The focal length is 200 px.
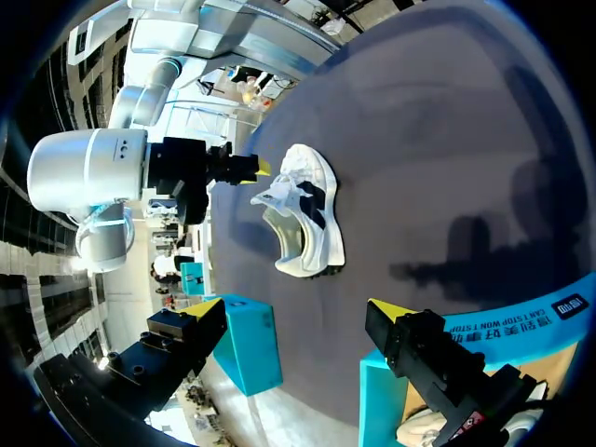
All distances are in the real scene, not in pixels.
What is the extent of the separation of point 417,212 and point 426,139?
0.121 m

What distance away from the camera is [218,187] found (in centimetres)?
105.6

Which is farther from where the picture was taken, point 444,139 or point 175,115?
point 175,115

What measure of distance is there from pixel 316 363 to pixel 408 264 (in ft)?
1.100

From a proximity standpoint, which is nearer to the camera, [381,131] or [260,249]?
[381,131]

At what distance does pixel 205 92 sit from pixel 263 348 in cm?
346.6

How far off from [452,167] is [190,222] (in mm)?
370

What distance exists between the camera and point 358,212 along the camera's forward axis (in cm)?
34.6

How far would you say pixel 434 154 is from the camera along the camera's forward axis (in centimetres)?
23.0

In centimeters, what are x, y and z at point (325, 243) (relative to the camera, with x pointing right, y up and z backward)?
(5.2, -2.8, -35.2)

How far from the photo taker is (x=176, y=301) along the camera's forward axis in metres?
6.958

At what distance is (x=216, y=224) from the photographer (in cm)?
104.0

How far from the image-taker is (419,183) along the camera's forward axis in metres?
0.254

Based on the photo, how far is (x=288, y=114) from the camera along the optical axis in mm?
533

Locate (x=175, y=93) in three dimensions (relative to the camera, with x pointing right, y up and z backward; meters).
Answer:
(-1.401, 1.561, -1.557)

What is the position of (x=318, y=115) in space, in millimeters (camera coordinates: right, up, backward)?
(56, 277, -429)

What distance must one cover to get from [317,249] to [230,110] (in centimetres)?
386.6

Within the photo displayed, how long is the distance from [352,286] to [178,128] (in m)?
3.937

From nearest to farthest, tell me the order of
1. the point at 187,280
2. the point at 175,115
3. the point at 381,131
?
1. the point at 381,131
2. the point at 187,280
3. the point at 175,115

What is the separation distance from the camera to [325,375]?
377 millimetres

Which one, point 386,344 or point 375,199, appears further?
point 375,199

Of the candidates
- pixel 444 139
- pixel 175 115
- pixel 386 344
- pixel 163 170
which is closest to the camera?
pixel 386 344

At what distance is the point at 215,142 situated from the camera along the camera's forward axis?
345.5cm
